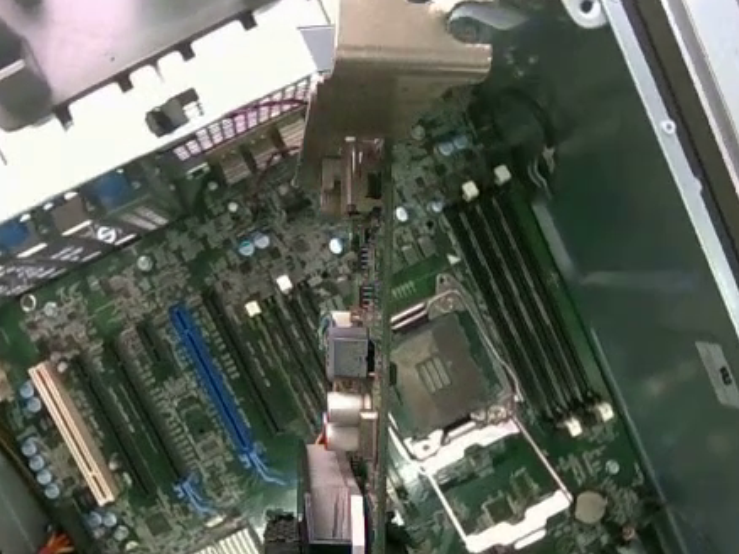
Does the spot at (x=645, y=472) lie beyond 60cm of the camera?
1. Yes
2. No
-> 2
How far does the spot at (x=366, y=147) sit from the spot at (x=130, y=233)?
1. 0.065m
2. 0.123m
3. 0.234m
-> 3
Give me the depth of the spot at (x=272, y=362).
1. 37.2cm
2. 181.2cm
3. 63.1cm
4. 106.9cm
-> 1
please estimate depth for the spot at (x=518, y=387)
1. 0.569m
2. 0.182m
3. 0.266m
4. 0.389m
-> 4
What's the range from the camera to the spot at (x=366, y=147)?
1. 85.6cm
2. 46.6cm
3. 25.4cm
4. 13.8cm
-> 4
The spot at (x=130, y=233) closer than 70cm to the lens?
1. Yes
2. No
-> 1
